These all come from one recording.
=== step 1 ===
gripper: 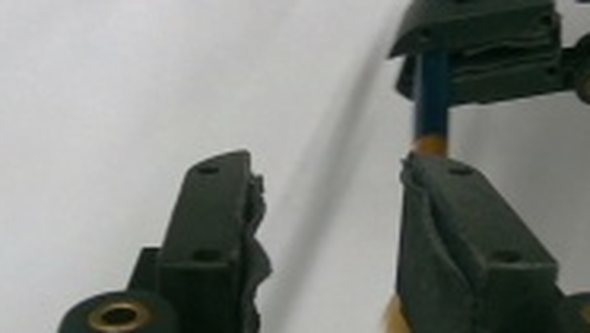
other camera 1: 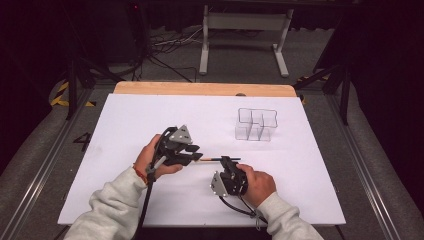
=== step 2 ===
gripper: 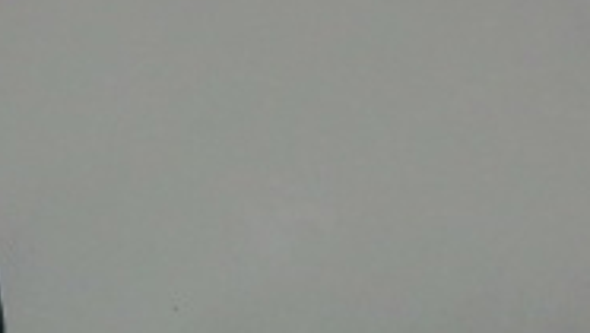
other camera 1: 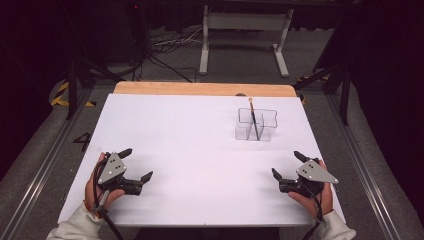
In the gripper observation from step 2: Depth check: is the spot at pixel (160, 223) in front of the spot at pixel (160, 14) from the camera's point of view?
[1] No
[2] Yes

[2]

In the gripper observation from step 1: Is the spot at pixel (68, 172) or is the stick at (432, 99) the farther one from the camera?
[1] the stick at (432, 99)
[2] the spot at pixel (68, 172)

[2]

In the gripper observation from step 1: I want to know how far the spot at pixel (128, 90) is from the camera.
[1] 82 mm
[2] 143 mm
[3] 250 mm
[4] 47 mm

[3]

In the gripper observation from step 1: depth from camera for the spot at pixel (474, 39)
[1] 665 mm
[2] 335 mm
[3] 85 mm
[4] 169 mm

[4]

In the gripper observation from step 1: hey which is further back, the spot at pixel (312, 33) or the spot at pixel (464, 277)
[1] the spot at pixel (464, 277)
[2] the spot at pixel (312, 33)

[2]

